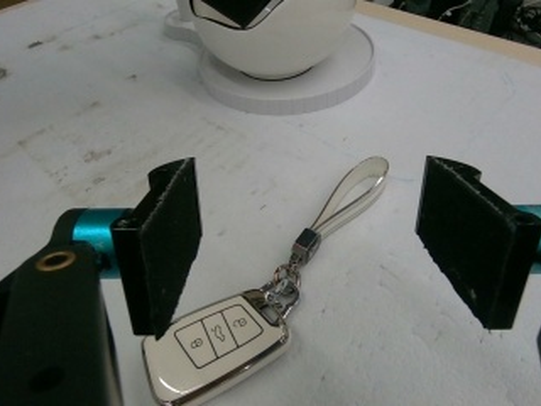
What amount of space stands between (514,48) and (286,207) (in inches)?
11.92

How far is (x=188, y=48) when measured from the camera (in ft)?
1.31

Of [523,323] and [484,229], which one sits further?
[523,323]

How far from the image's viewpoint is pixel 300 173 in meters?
0.26

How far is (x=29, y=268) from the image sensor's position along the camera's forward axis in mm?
70

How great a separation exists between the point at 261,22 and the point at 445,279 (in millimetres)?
201

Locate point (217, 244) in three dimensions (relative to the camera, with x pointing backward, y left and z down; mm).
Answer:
(-226, 32, 25)

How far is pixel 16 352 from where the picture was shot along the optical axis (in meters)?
0.05

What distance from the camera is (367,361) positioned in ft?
0.57

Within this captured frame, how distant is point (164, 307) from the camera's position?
86 mm

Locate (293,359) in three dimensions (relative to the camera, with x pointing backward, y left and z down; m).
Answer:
(-0.178, -0.011, 0.076)

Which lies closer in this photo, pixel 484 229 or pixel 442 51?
pixel 484 229

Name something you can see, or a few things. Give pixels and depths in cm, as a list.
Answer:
- white car key fob (218, 344): 16.8 cm

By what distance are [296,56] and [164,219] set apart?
8.87 inches

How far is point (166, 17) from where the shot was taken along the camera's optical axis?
16.78 inches

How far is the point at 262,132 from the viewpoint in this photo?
0.29 m

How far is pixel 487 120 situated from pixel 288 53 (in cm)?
16.2
